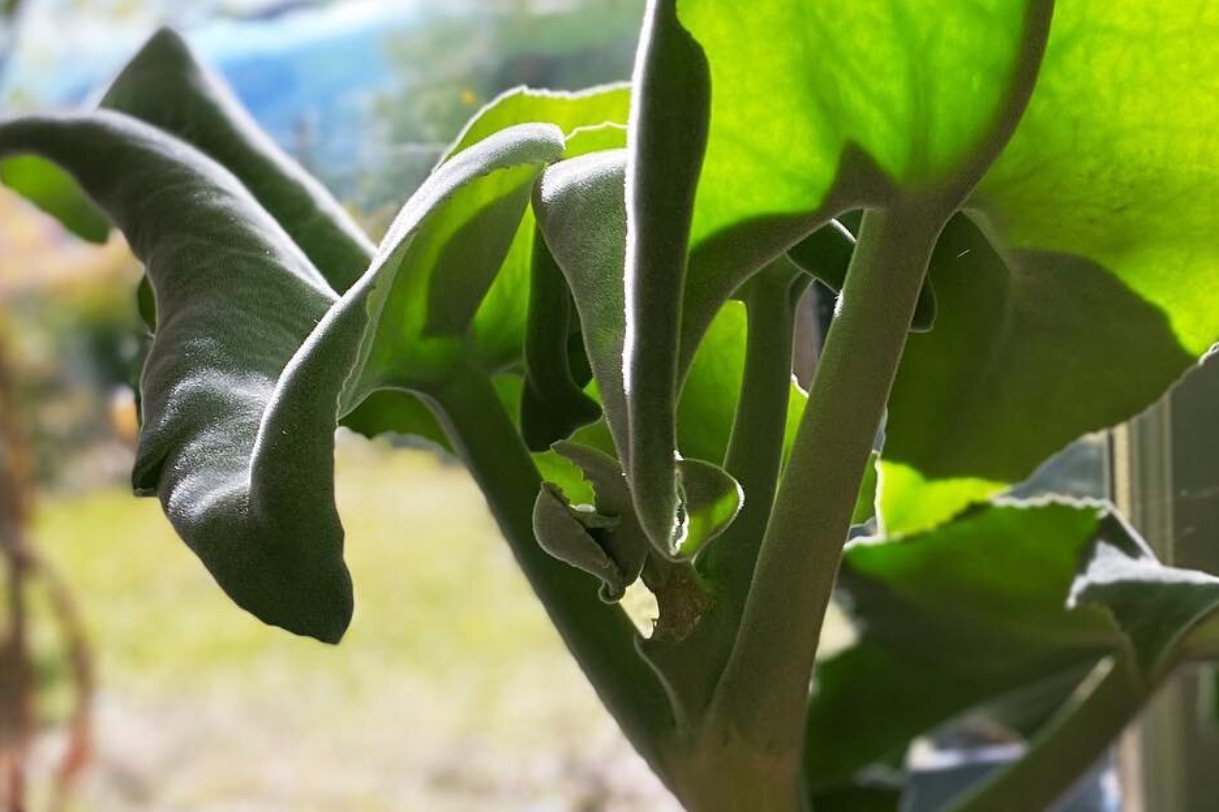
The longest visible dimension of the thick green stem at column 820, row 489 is 9.5 cm.
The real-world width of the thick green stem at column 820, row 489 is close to 1.3 cm.
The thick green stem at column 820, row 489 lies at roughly 50.5 cm from the camera.
